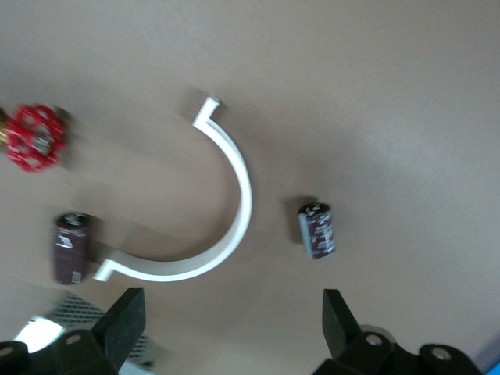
Input: If the robot shifts sideways to the camera's right, does it go away from or toward the red-handled brass valve? Return JSON.
Output: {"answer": "away from"}
Input: In standard image coordinates, is the x value of the red-handled brass valve less than half the image width? Return JSON.
Output: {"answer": "yes"}
